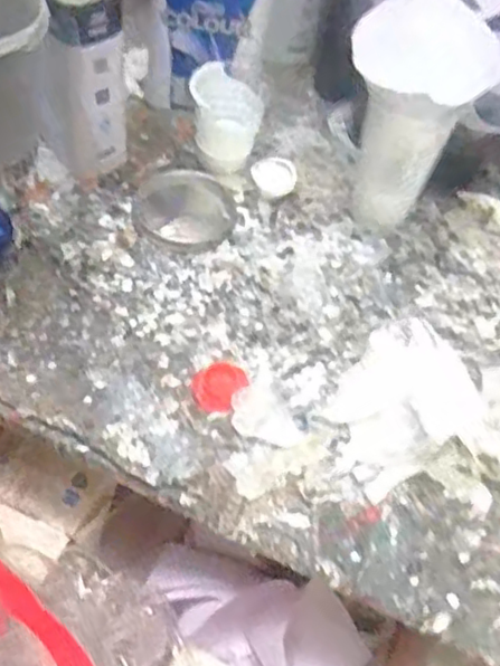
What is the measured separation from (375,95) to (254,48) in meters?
0.185

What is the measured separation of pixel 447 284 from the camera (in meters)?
0.697

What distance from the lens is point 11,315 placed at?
24.42 inches

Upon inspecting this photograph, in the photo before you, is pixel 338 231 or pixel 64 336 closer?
pixel 64 336

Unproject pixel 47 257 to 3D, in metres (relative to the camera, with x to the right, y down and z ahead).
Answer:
(-0.181, -0.067, 0.648)

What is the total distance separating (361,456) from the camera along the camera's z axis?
1.888 ft

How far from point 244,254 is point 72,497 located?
29.7cm

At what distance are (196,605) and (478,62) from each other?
1.647 ft

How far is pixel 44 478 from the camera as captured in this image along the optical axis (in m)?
0.754

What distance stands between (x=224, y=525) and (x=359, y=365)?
173 millimetres

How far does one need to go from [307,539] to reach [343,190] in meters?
0.363

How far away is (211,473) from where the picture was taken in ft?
1.831

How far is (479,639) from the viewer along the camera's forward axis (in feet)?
1.738

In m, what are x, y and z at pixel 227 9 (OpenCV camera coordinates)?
(-0.024, -0.296, 0.712)

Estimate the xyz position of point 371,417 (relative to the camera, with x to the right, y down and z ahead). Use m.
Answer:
(0.094, 0.067, 0.584)

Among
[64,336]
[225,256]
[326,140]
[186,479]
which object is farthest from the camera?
[326,140]

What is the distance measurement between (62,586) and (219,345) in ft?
0.912

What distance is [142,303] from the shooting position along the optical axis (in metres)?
0.641

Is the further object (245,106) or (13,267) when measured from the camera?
(245,106)

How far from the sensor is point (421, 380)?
1.950 feet

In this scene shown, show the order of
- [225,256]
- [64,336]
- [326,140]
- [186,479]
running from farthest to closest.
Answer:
[326,140] → [225,256] → [64,336] → [186,479]

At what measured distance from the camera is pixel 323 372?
0.620 metres

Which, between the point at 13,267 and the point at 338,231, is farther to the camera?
the point at 338,231
